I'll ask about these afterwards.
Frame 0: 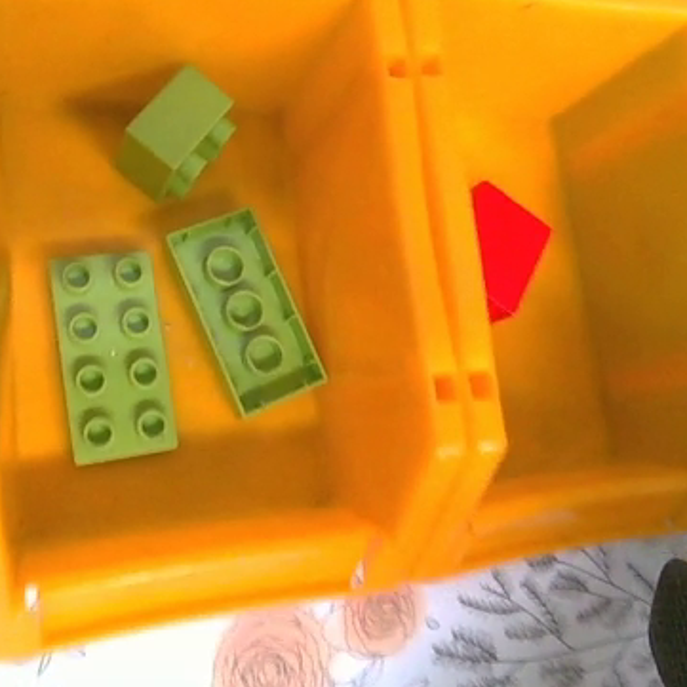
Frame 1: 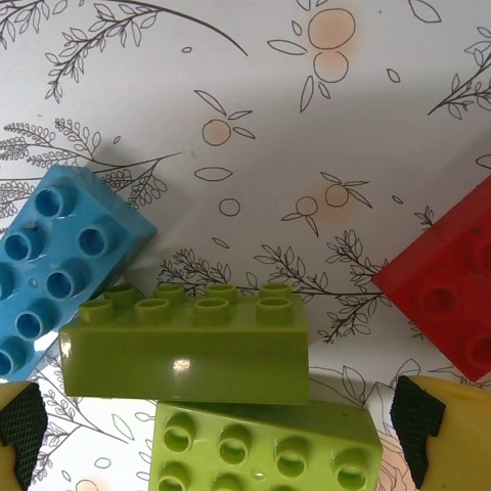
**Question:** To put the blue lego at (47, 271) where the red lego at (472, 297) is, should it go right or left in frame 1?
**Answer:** right

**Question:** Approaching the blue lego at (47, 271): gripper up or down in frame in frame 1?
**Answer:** up

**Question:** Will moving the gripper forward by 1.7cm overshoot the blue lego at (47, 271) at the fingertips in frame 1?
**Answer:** no

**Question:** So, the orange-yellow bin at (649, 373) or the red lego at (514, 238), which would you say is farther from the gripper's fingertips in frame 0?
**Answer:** the orange-yellow bin

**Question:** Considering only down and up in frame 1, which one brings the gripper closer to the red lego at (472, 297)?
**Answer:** up

